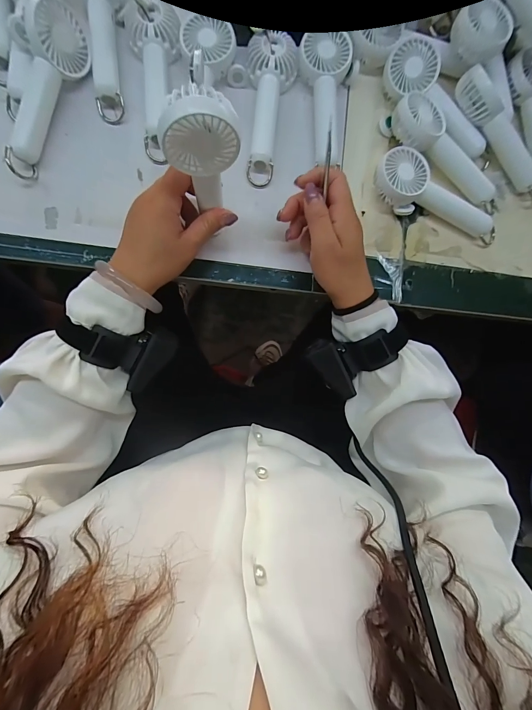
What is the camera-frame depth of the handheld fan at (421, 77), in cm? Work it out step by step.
Edge pixels: (409, 34), (474, 159)
True size across the view: about 16.0 cm
Apparent size = sqrt((474 - 409)^2 + (159 - 34)^2) = 141 px
Focal length: about 320 px
Depth = focal length * true size / apparent size = 320 * 16.0 / 141 = 36.3 cm
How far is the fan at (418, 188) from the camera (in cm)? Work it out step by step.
Edge pixels: (388, 151), (489, 242)
True size across the view: about 15.5 cm
Apparent size = sqrt((489 - 388)^2 + (242 - 151)^2) = 136 px
Depth = focal length * true size / apparent size = 320 * 15.5 / 136 = 36.5 cm
